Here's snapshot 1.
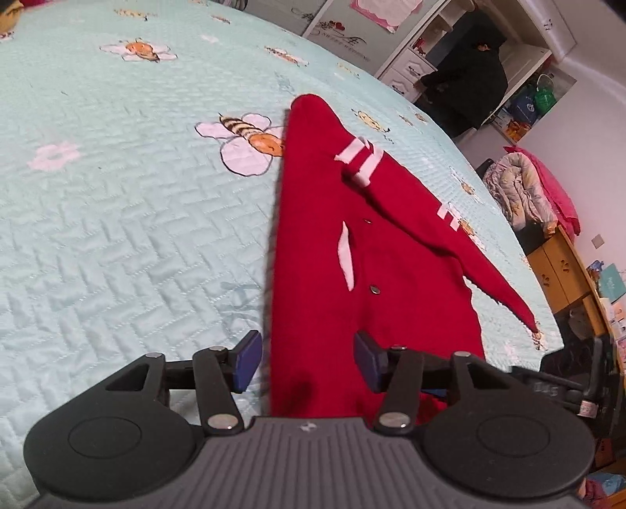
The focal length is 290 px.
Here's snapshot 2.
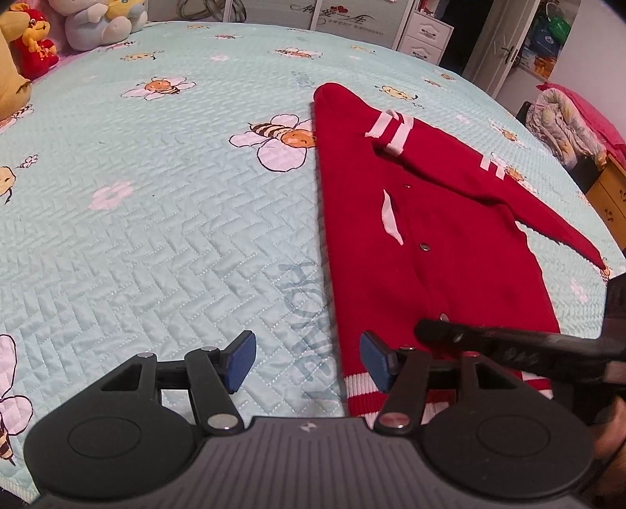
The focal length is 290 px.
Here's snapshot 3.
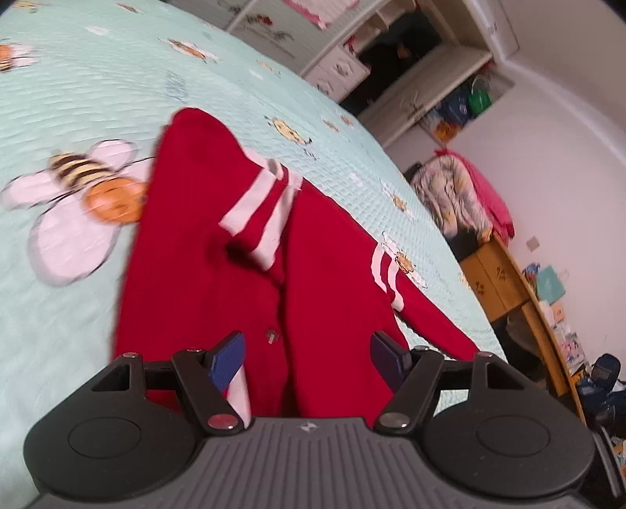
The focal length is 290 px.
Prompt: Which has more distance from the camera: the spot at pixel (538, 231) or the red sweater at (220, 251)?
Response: spot at pixel (538, 231)

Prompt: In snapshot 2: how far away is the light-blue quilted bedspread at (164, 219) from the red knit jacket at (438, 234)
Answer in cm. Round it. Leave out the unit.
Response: 30

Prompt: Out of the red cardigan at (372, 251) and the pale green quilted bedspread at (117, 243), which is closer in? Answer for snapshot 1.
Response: pale green quilted bedspread

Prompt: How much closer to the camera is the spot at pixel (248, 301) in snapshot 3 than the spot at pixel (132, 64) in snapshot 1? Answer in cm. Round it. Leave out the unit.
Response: 9

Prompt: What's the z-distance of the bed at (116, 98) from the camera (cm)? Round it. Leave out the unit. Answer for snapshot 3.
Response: 26

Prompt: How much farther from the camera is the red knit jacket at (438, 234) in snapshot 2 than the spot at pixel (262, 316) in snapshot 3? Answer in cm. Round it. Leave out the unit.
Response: 8

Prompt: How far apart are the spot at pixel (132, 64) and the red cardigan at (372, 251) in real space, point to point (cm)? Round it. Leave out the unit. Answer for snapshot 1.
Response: 47

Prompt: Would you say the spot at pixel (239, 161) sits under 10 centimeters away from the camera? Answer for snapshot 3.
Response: nope

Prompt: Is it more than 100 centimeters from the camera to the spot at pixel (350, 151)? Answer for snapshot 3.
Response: nope

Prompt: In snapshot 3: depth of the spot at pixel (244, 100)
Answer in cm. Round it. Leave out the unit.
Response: 52

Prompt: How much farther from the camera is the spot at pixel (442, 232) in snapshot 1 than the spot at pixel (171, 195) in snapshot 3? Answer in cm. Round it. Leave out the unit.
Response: 24

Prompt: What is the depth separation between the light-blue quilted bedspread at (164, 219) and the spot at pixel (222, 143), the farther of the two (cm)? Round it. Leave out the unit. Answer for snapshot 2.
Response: 9

